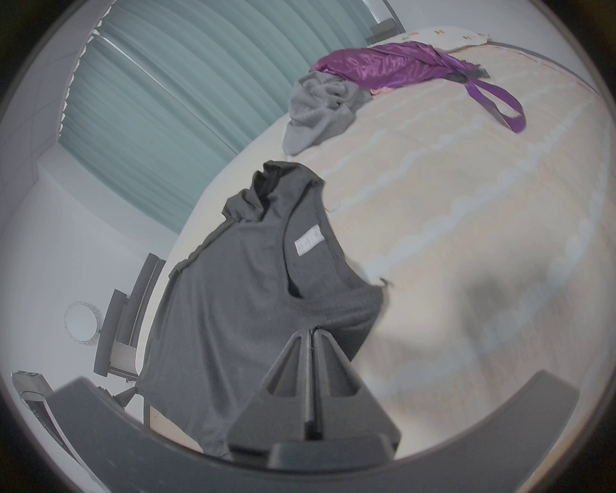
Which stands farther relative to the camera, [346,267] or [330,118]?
[330,118]

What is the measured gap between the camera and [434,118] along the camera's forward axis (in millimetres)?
146

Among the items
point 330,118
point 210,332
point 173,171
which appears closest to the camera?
point 210,332

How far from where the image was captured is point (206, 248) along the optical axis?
0.36m

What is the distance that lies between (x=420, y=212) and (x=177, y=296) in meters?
0.51

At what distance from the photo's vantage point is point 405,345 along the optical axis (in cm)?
8.0

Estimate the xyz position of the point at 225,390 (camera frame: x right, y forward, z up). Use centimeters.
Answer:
(-8.8, 13.2, -15.3)

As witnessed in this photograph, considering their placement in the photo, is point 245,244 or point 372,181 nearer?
point 372,181

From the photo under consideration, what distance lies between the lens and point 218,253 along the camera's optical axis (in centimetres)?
30.1

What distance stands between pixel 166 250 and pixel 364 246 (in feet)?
8.87

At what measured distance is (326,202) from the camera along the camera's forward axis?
0.18 m

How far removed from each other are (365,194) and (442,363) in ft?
0.49

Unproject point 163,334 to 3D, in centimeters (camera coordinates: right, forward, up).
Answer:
(-35.9, 30.3, -21.9)

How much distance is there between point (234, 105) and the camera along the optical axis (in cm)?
106.0

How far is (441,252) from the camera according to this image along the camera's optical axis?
0.09 m

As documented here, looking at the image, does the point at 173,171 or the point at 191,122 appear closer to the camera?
the point at 191,122

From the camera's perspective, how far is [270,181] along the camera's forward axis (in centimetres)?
27.7

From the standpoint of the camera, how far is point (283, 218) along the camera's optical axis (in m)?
0.21

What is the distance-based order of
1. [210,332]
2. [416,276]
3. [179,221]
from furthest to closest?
1. [179,221]
2. [210,332]
3. [416,276]

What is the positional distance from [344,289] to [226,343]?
151 mm

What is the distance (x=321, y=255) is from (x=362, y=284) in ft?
0.16

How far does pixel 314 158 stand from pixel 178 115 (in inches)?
67.94

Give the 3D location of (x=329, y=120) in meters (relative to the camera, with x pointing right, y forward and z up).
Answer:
(0.037, 0.239, 0.213)
